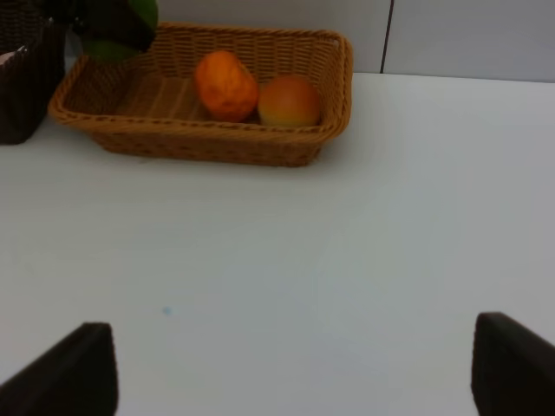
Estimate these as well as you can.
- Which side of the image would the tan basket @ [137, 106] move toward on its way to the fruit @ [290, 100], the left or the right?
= right
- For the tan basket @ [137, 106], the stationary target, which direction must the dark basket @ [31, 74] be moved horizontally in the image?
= right
